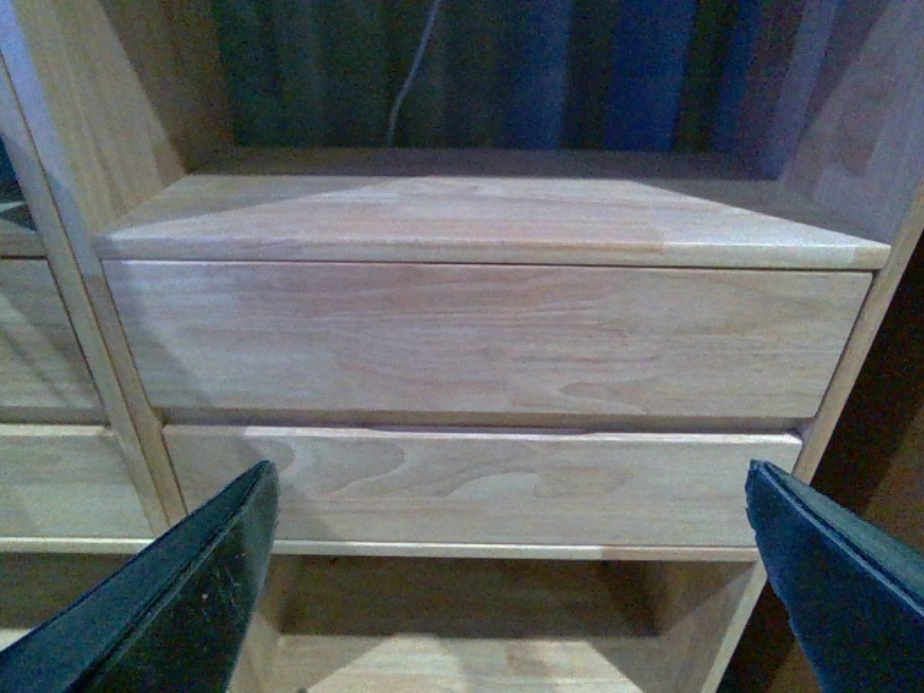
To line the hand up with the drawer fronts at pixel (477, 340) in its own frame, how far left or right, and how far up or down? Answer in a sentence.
To line the gripper up with the drawer fronts at pixel (477, 340) in its own frame, it should move 0.2 cm to the right and 13.6 cm down.

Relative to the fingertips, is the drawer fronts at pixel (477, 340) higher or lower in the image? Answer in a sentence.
The drawer fronts at pixel (477, 340) is higher in the image.

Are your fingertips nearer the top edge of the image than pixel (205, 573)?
Yes.

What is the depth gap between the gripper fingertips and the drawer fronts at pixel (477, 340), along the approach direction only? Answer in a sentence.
The approach depth from the fingertips to the drawer fronts at pixel (477, 340) is about 30.0 cm.

